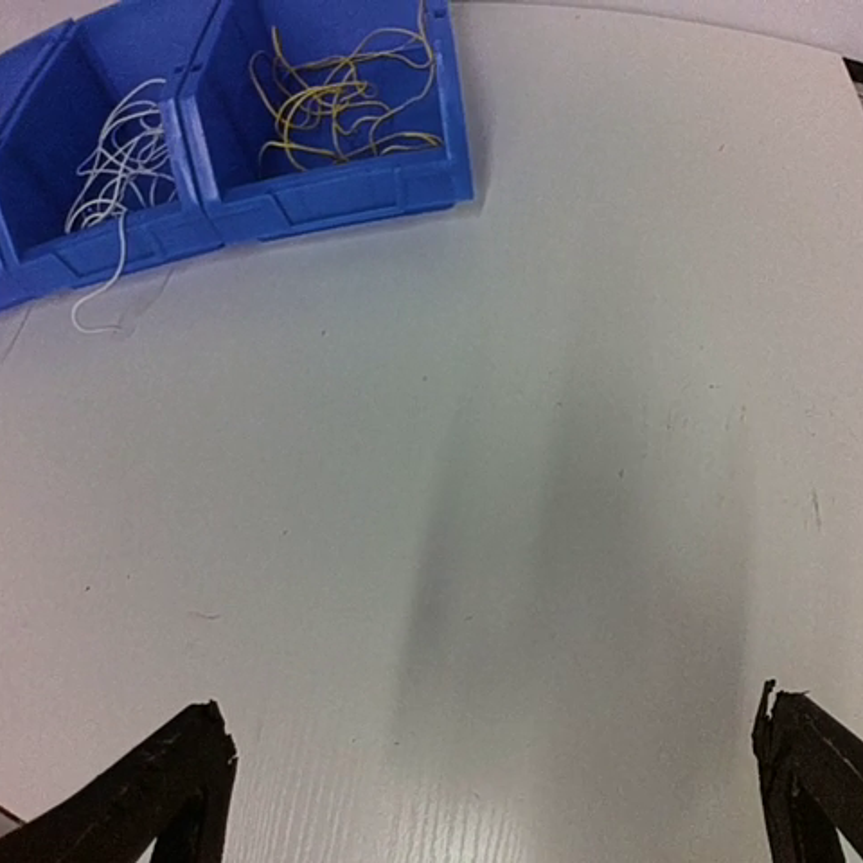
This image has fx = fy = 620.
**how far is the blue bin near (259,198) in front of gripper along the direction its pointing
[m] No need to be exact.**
0.28

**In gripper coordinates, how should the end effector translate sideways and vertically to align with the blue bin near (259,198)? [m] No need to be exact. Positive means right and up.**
-0.13, 0.07

